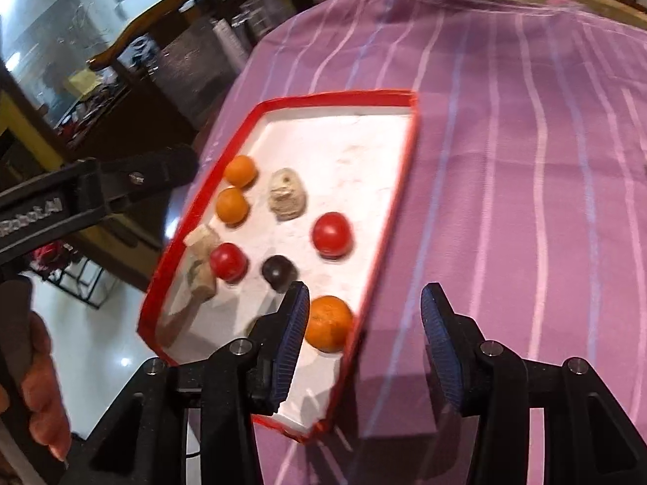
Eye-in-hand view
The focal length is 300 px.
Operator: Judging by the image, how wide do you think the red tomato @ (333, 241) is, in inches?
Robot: Around 1.1 inches, I'd say.
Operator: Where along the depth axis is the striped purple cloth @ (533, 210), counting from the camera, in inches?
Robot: Its depth is about 8.0 inches.
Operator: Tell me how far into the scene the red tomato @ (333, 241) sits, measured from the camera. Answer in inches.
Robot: It's about 8.4 inches away.
